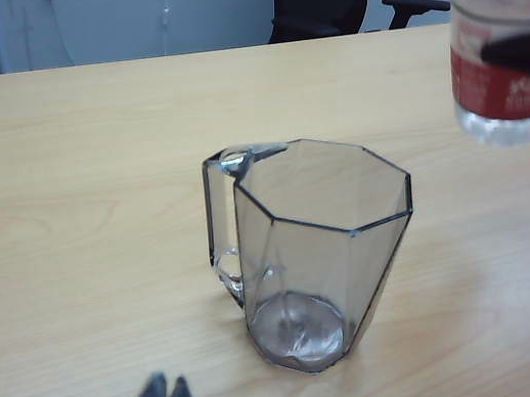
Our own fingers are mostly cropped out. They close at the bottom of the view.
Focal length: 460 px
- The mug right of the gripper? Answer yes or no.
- yes
